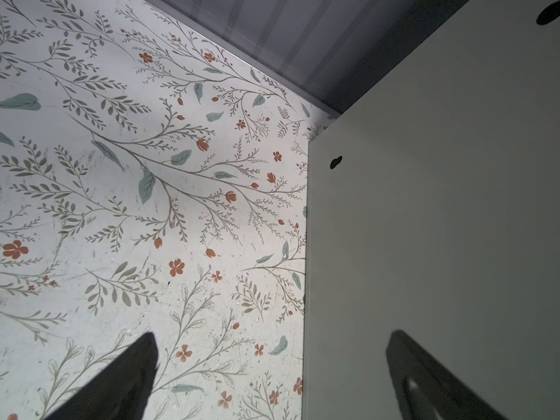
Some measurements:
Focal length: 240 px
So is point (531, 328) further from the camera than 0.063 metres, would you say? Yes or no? yes
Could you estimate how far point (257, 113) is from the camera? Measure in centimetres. I'd say 37.6 centimetres.
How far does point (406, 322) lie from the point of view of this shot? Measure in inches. Roughly 8.1 inches.
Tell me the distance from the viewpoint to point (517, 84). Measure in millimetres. Estimated at 178 millimetres.
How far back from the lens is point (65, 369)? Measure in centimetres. Around 18.5 centimetres.
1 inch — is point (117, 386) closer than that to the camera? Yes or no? no
